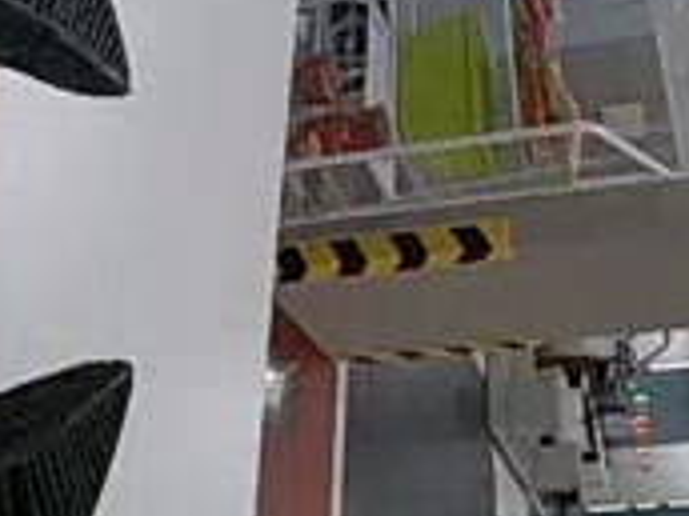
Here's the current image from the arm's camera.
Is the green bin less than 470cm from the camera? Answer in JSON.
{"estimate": true}
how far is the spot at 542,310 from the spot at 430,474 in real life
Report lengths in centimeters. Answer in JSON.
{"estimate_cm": 225}
